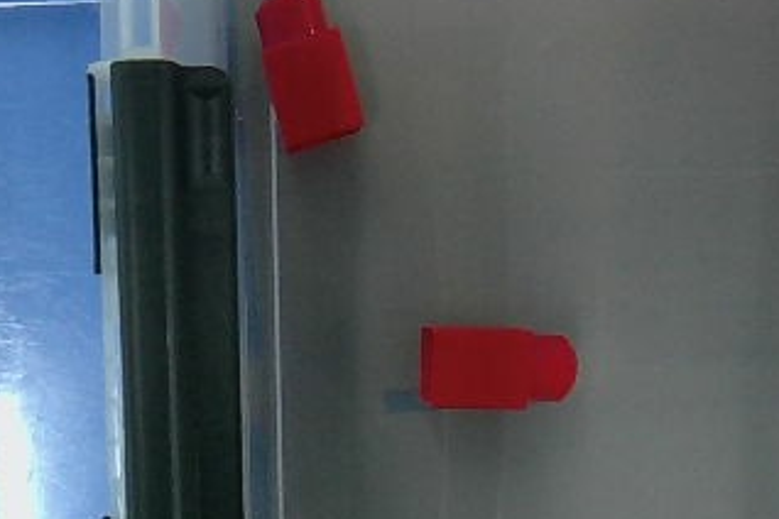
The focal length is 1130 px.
width of the red block at (476, 368): 30 millimeters
distance from the black latch at (170, 111) to the red block at (476, 368): 191 millimeters
the red block at (476, 368) real-world length: 62 millimeters
the red block at (476, 368) vs the black latch at (170, 111) farther: the red block
